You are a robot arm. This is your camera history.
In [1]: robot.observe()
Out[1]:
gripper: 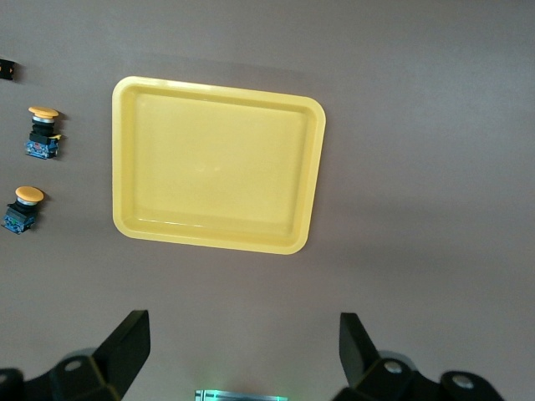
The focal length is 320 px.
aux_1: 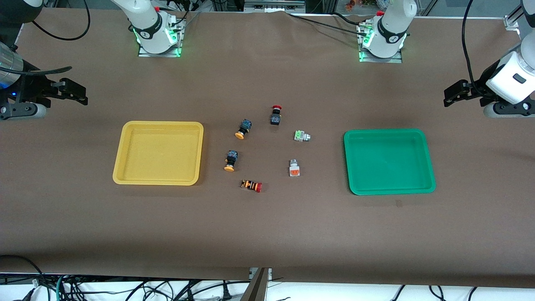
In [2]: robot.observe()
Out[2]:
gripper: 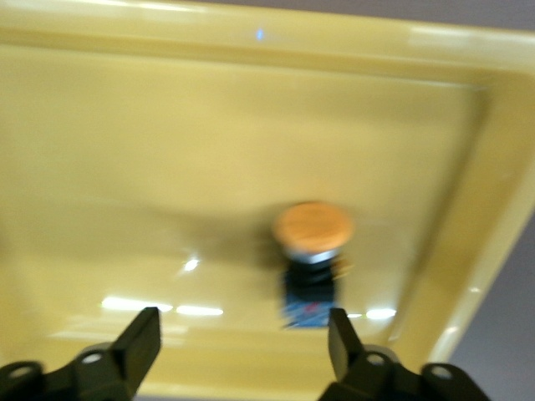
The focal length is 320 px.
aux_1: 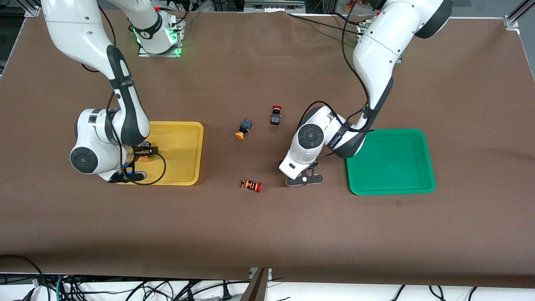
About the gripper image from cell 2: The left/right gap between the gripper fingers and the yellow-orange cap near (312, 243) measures 3.5 cm to the right.
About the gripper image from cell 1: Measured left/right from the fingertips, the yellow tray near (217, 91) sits 6.6 cm to the left.
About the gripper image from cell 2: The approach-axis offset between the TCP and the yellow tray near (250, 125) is 1.9 cm.
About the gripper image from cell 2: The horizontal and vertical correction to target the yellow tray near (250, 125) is 0.1 cm to the right and 9.9 cm up.
